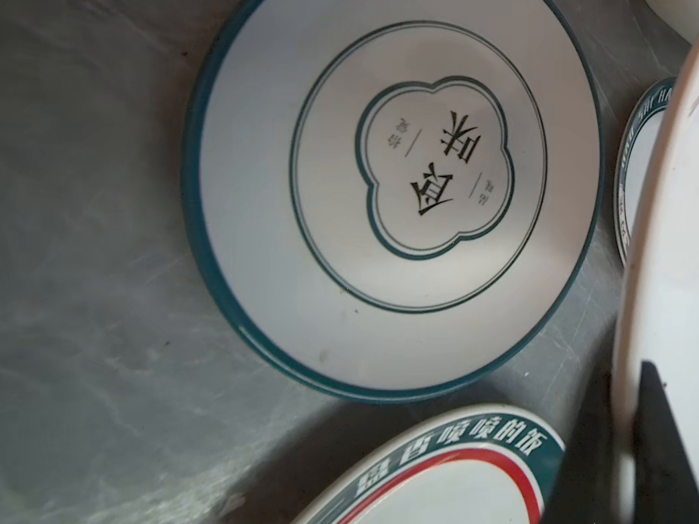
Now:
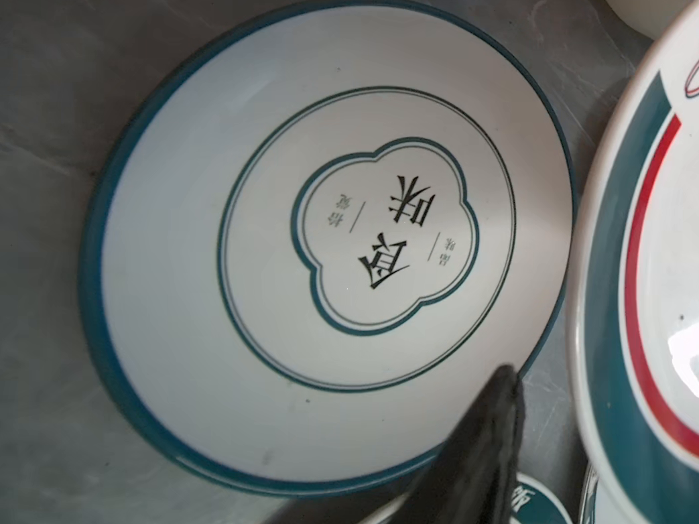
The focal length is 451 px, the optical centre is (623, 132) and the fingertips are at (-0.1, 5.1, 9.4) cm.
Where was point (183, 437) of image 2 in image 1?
[255, 320]
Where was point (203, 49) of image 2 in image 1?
out of view
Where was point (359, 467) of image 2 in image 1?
[398, 381]
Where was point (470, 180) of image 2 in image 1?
[511, 128]
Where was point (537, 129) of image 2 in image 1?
[574, 92]
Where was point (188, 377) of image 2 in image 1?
[259, 266]
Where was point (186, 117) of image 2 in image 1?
[278, 18]
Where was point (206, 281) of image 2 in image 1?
[279, 178]
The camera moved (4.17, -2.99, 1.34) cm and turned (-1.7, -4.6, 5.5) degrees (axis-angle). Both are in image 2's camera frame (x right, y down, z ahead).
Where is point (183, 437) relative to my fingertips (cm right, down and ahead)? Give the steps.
Same point in image 1: (255, 320)
Lens distortion: small
Corrected for the turn = (255, 320) rotated by (1.7, 4.6, -5.5) degrees = (333, 325)
Disparity in x = 333 - 183 = 150 px
Pixels from centre = 333 - 623 = -290 px
Depth = (focal length · move right - pixels from centre · move ahead) / disparity = (451 · 4.17 - (-290) · 1.34) / 150 = (1880.67 - (-388.6)) / 150 = 2269.27 / 150 = 15.1 cm
Right of the camera ≈ -14.8 cm
Down from the camera ≈ 9.6 cm
Offset = (right, down, depth) - fingertips = (-14.8, 9.6, 15.1) - (-0.1, 5.1, 9.4) = (-14.7, 4.5, 5.7) cm
Is that point where the fingertips would close? no
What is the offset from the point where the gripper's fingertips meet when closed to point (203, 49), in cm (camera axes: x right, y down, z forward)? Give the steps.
Same point in image 1: out of view, so can't triangulate
Depth by eye ≈ 16.2 cm
Right of the camera ≈ -15.1 cm
Down from the camera ≈ -2.8 cm
Offset = (right, down, depth) - fingertips = (-15.1, -2.8, 16.2) - (-0.1, 5.1, 9.4) = (-15.0, -7.9, 6.8) cm
Is that point where the fingertips would close? no
